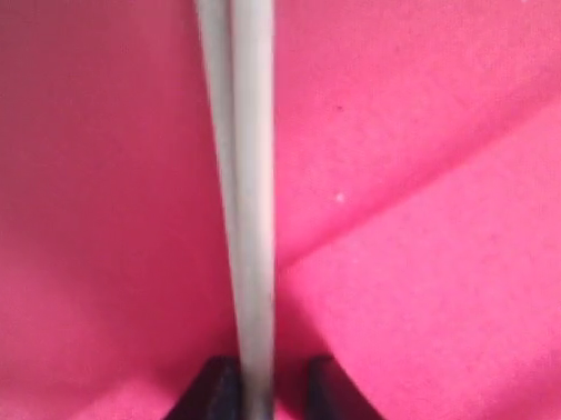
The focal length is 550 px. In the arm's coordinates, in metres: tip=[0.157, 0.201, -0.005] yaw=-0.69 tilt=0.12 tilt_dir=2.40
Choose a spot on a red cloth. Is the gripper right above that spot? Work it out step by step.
Red cloth: pixel (452, 133)
Going straight down, the gripper lands at: (276, 398)
Offset right in the image: about 0.032 m
Offset up in the image: about 0.057 m
Image right, in the arm's axes = (cos(yaw), sin(yaw)) = (cos(-0.69), sin(-0.69)) = (0.771, -0.637)
Image up, in the arm's axes = (-sin(yaw), cos(yaw)) = (0.637, 0.771)
Move = offset right * image right + offset up * image up = 0.032 * (0.771, -0.637) + 0.057 * (0.637, 0.771) = (0.061, 0.024) m
Target = tip + move = (0.157, 0.201) + (0.061, 0.024) = (0.218, 0.225) m
Length of the move = sqrt(0.061^2 + 0.024^2) = 0.066 m
Lined up (within 0.02 m)? 0.066 >= 0.02, so no
